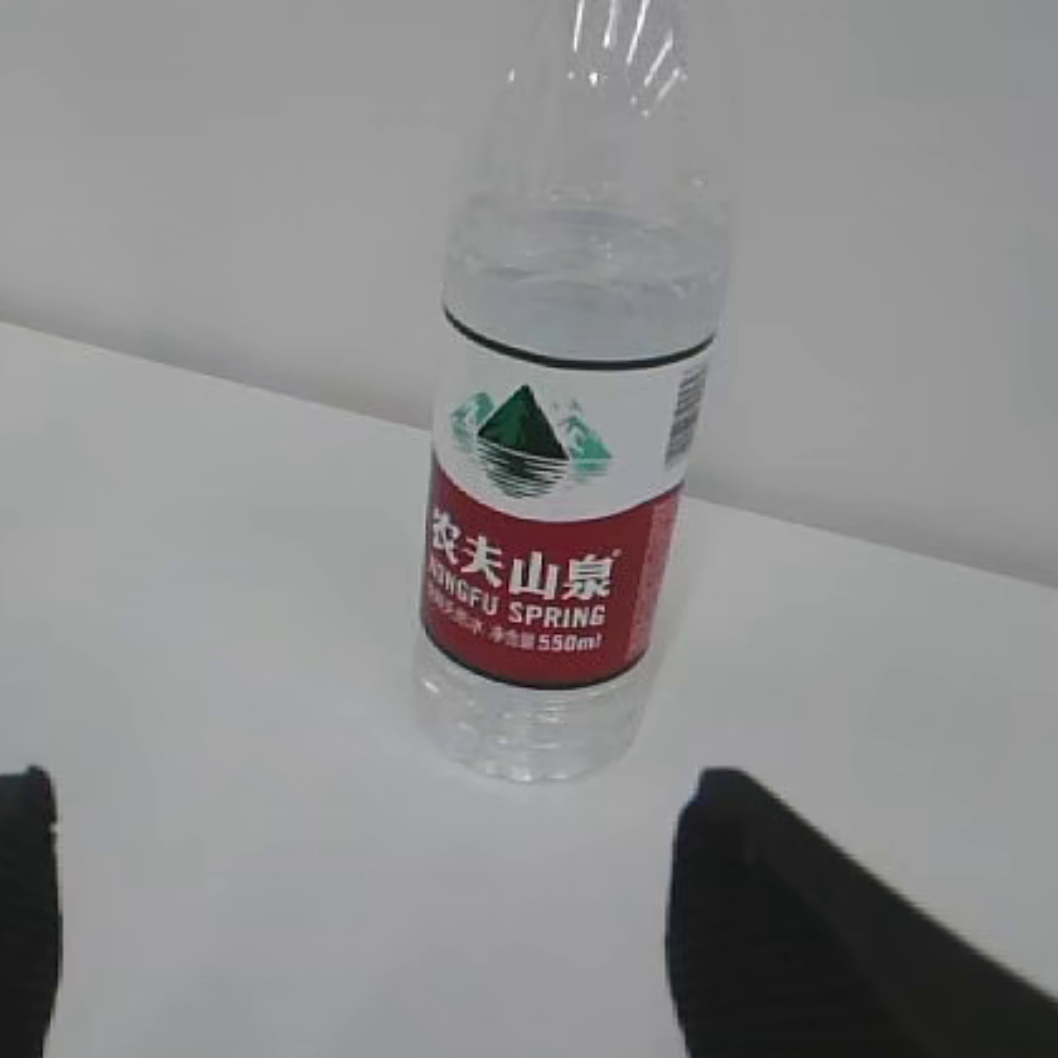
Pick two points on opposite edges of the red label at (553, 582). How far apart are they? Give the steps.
Actual size ≈ 5.9 cm
Edge pixels: (423, 566), (656, 595)
Apparent size = √((656 − 423)² + (595 − 566)²) = 235 px
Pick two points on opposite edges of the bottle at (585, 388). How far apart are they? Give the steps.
Actual size ≈ 5.8 cm
Edge pixels: (444, 377), (700, 397)
Apparent size = √((700 − 444)² + (397 − 377)²) = 257 px
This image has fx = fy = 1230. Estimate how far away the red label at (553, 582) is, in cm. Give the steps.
Distance from the camera = focal length × actual size ÷ apparent size = 1230 × 5.9 ÷ 235 = 30.9 cm
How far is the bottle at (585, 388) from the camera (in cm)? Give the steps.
Distance from the camera = focal length × actual size ÷ apparent size = 1230 × 5.8 ÷ 257 = 27.8 cm
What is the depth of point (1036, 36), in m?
0.361
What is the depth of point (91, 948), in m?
0.285
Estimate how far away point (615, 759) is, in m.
0.343
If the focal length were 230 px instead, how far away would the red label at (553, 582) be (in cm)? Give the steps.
Distance from the camera = focal length × actual size ÷ apparent size = 230 × 5.9 ÷ 235 = 5.8 cm
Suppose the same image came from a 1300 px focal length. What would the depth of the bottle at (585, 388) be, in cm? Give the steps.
Distance from the camera = focal length × actual size ÷ apparent size = 1300 × 5.8 ÷ 257 = 29.3 cm
